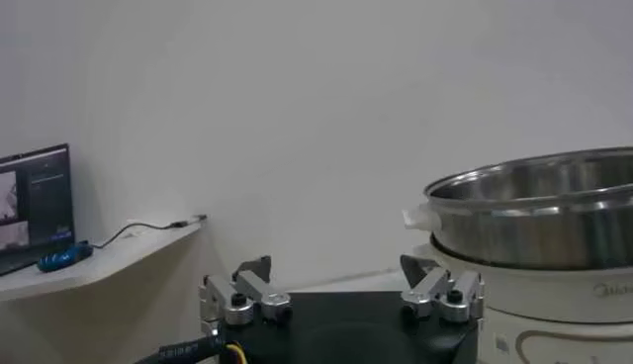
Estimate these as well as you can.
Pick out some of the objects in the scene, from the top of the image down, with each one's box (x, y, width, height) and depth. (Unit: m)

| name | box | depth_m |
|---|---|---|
| laptop | [0, 144, 75, 131] | 0.787 |
| stainless steel pot | [405, 147, 228, 123] | 0.292 |
| white electric cooker | [404, 147, 229, 217] | 0.304 |

